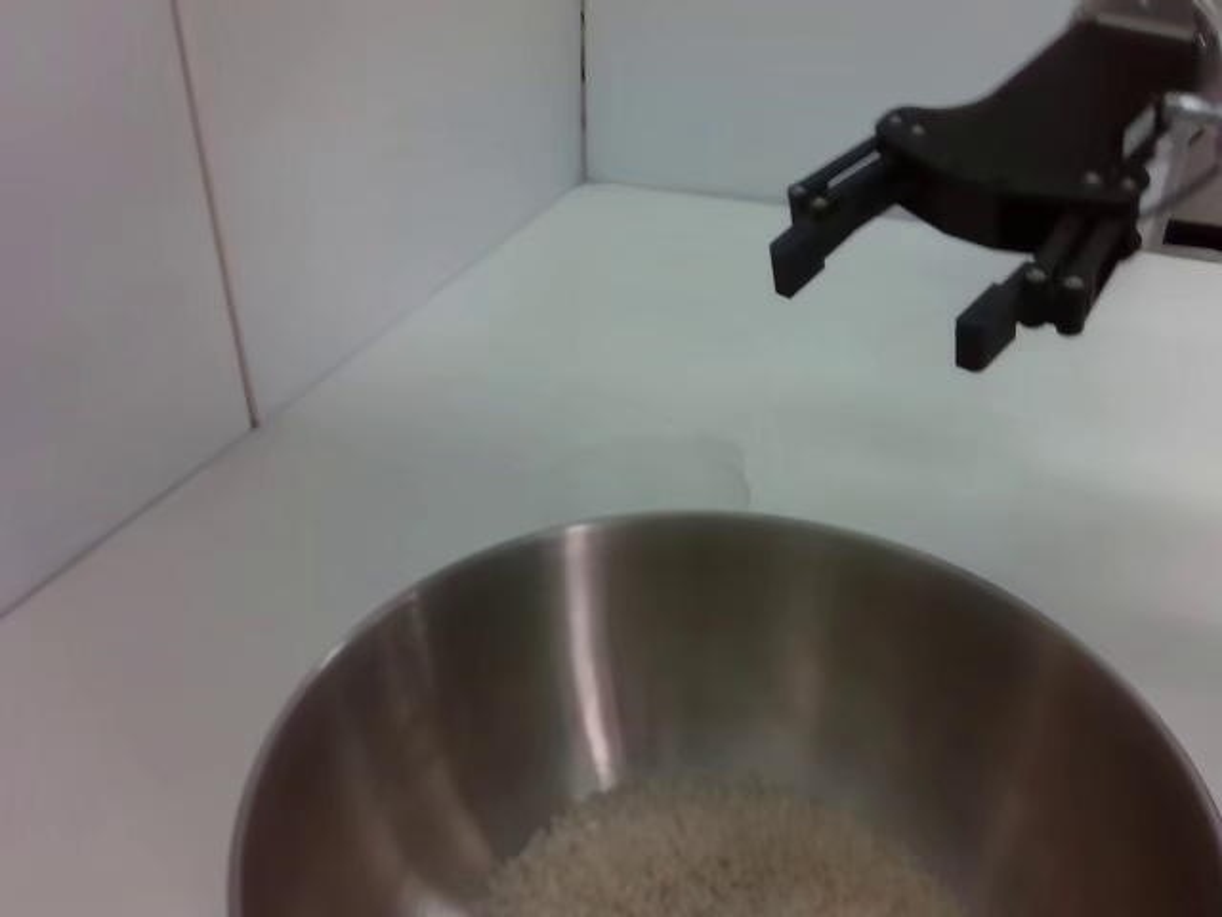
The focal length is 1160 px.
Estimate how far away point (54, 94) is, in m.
0.425
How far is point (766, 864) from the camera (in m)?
0.352
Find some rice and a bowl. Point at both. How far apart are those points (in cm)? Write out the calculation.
Rice: at (726, 879), depth: about 34.8 cm
Bowl: at (632, 650), depth: about 36.7 cm
Difference in the image plane: about 7.0 cm
Depth difference = 36.7 - 34.8 = 1.9 cm
Distance = sqrt(difference in the image plane^2 + depth difference^2) = sqrt(7.0^2 + 1.9^2) = 7.3 cm
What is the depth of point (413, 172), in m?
0.658
